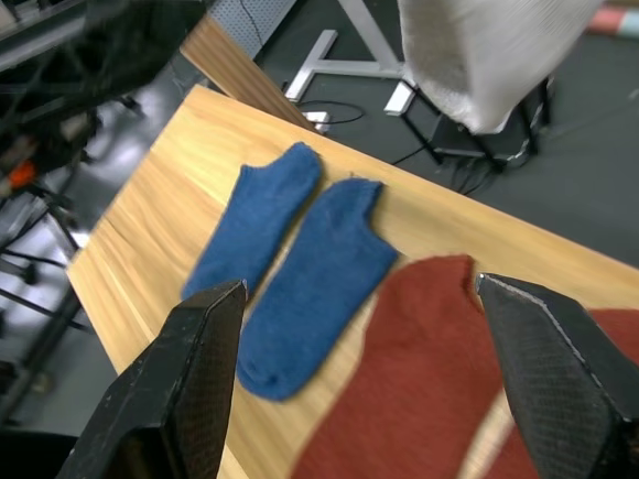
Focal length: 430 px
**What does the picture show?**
A robot gripper's two dark fingers are above a light wooden table with blue and rust-red socks laid out on it, with a dark floor and equipment in the background.

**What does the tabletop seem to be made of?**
Light-coloured wood

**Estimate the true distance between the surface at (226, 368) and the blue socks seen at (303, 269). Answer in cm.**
roughly 24.5 centimetres

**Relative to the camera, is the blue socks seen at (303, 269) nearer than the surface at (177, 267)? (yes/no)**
yes

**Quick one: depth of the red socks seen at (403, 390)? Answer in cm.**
roughly 25.3 centimetres

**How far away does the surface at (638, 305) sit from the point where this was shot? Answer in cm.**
roughly 20.9 centimetres

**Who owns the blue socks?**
The photo doesn't show who owns them, so I can't tell.

